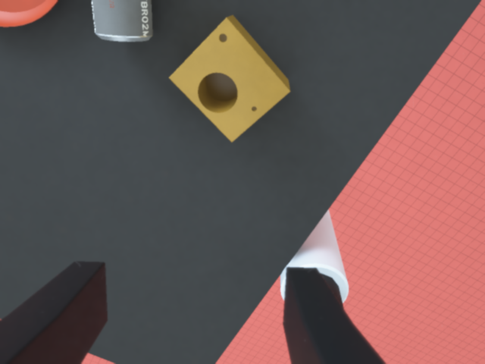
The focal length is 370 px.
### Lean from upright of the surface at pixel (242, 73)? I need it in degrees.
90

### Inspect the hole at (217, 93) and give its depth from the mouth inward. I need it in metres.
0.045

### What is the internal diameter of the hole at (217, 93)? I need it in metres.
0.038

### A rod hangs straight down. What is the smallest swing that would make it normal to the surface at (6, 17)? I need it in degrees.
42

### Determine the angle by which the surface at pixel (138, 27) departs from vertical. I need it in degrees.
41

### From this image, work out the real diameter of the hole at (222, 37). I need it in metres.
0.007

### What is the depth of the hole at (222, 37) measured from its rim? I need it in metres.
0.005

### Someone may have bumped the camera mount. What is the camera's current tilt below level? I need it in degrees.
63

